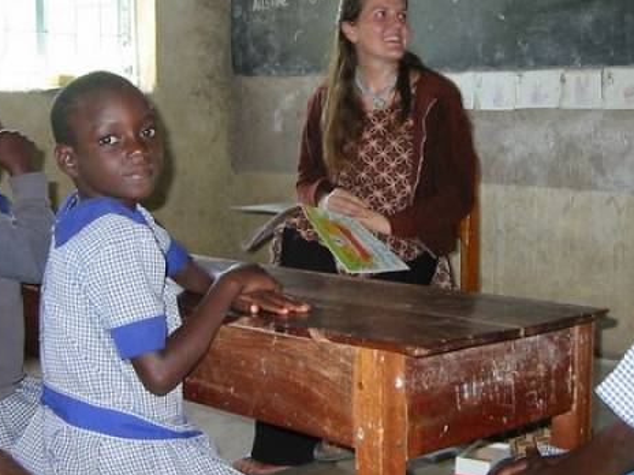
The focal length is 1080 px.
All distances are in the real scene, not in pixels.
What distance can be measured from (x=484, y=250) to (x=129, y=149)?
353 cm

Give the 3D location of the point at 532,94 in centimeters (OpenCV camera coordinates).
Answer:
(97, -64, 482)

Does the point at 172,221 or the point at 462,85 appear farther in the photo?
the point at 172,221

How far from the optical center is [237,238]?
6.56 m

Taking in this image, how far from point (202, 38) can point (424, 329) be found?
4964mm

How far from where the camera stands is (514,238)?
4.99 meters

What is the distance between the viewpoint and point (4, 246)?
6.54ft

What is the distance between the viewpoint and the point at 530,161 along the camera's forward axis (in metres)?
4.89

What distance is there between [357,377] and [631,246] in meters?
3.18

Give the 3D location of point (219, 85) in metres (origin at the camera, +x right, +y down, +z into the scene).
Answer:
(-0.59, -0.91, 6.45)

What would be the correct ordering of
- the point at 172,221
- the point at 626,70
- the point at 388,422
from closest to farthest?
the point at 388,422 → the point at 626,70 → the point at 172,221

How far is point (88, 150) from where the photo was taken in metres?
1.78

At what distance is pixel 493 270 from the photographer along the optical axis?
508 cm

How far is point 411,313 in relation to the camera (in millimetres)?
1819

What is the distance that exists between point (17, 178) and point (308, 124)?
129 cm

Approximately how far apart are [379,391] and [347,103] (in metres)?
1.73

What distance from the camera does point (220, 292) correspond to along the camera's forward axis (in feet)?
5.58

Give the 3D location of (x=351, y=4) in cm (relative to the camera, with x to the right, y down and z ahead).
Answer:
(10, -70, 319)

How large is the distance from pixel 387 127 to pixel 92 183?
1465mm

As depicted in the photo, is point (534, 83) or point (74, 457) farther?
point (534, 83)

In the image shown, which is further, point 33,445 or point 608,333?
point 608,333

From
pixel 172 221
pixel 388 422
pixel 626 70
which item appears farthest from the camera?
pixel 172 221

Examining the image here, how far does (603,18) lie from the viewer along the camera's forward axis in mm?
4507
